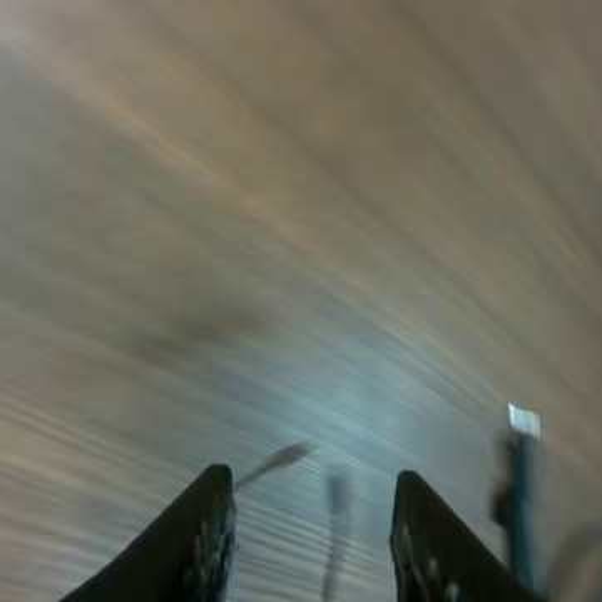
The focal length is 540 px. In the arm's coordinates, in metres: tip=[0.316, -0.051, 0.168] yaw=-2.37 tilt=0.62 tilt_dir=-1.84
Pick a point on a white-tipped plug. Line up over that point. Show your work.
White-tipped plug: pixel (520, 423)
Where the gripper would land: (110, 322)
Error right in the picture ~ 0.303 m
Error up in the picture ~ -0.112 m
Picture right, in the arm's axes = (cos(yaw), sin(yaw)) = (cos(-2.37), sin(-2.37)) = (-0.717, -0.697)
Picture up, in the arm's axes = (-sin(yaw), cos(yaw)) = (0.697, -0.717)
Move = error right * picture right + error up * picture up = 0.303 * (-0.717, -0.697) + (-0.112) * (0.697, -0.717) = (-0.295, -0.131) m
Goal = tip + move = (0.316, -0.051) + (-0.295, -0.131) = (0.021, -0.182) m
Length of the move = sqrt((-0.295)**2 + (-0.131)**2) = 0.323 m
Lined up before moving (within 0.02 m)? 0.323 >= 0.02, so no
